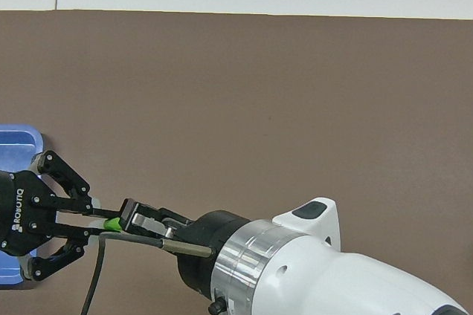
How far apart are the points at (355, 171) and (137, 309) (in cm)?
44.4
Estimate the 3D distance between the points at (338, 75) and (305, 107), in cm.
8.8
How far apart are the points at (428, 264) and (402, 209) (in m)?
0.10
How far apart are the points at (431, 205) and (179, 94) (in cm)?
48.8
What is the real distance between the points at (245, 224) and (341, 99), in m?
0.57
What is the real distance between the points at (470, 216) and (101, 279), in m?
0.65
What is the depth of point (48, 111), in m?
0.90
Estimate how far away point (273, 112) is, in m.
0.91
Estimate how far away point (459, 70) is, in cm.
92.7
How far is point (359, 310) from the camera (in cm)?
30.3
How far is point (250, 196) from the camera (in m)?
0.89
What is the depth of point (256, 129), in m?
0.90
